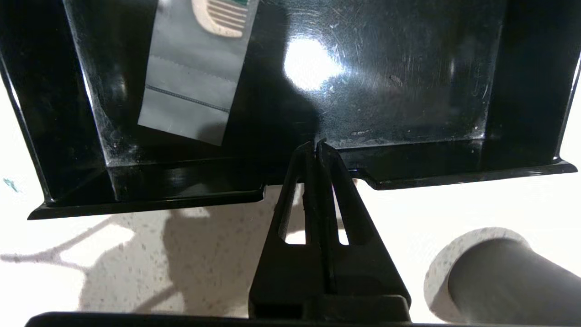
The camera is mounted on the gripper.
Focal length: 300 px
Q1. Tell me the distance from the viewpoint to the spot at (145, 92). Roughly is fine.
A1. The camera is 14 cm from the spot at (145, 92).

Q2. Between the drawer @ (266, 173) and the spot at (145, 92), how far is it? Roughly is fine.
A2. They're about 7 cm apart.

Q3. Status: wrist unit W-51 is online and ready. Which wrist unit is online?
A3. Wrist unit W-51 is online.

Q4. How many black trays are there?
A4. There is one black tray.

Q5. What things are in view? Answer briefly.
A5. A tray, a small packet, a gripper, a grey cylindrical object and a speckled surface.

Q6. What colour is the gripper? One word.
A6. Black

